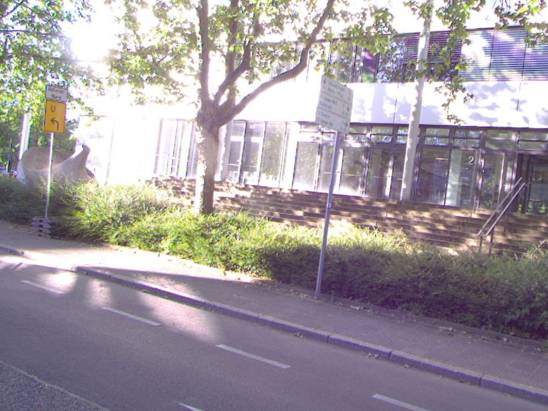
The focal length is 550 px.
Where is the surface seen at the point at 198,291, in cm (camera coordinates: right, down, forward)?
(-122, 135, 901)

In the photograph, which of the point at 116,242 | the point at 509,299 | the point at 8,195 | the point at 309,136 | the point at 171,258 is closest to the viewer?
the point at 509,299

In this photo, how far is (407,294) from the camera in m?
8.51

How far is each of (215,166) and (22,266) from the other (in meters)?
4.21

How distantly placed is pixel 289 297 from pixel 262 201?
36.6 ft

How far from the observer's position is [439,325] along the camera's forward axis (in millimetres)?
8072

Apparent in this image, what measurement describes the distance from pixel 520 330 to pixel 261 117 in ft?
67.9

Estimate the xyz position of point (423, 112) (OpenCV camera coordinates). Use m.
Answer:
(6.15, -3.64, 21.90)

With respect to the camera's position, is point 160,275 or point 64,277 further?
point 160,275

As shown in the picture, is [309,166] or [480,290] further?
[309,166]

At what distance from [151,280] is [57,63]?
12906 mm

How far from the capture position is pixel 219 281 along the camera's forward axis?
1010 centimetres

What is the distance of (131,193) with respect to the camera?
13.8 m

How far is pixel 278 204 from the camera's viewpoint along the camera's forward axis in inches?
776

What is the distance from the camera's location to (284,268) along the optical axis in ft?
32.6

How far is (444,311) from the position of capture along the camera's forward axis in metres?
8.22

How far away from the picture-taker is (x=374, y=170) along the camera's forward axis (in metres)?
32.5

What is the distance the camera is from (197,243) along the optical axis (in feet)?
36.3

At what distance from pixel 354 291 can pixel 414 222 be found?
25.6ft

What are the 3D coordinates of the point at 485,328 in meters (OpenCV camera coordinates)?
(3.13, 1.76, 7.80)

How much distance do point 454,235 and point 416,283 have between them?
23.6ft

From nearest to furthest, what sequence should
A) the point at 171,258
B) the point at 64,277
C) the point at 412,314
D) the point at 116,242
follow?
the point at 412,314, the point at 64,277, the point at 171,258, the point at 116,242

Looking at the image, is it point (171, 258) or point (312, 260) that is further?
point (171, 258)
